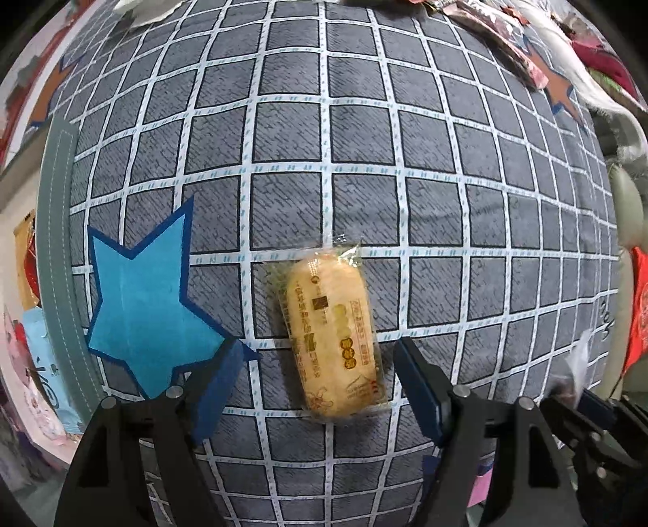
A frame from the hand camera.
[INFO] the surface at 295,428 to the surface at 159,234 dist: 14.6 cm.
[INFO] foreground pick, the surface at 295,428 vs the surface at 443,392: The surface at 443,392.
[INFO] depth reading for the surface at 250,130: 12.6 cm.
